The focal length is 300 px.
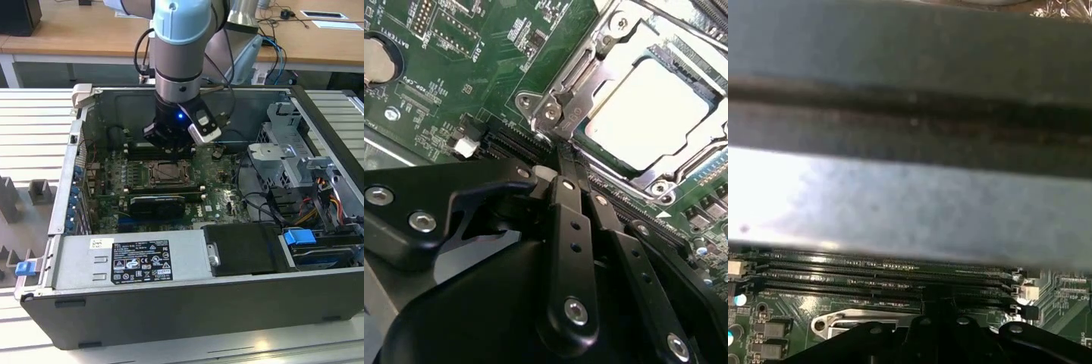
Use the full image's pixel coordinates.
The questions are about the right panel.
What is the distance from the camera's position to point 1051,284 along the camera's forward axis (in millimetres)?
165

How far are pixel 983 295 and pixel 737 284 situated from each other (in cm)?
12.4

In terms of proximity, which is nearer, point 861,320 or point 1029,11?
point 861,320

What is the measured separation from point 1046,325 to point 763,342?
0.496ft

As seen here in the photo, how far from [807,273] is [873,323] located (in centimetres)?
6.9

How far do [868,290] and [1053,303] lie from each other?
4.04 inches

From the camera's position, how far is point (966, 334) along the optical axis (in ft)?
0.33

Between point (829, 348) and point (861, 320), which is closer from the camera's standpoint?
point (829, 348)

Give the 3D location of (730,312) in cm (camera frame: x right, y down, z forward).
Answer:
(-9.6, 7.0, 16.1)

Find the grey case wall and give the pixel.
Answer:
[905,190]

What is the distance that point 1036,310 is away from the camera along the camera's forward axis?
0.15 meters

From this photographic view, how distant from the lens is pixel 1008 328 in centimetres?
10.8

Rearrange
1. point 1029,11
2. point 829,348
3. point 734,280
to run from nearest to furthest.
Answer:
point 829,348, point 734,280, point 1029,11

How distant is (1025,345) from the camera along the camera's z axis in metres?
0.10

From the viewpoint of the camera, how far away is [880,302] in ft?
0.53

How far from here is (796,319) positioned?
6.33 inches

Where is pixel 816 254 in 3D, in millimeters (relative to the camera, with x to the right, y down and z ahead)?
(-51, 40, 165)

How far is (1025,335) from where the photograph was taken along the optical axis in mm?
103
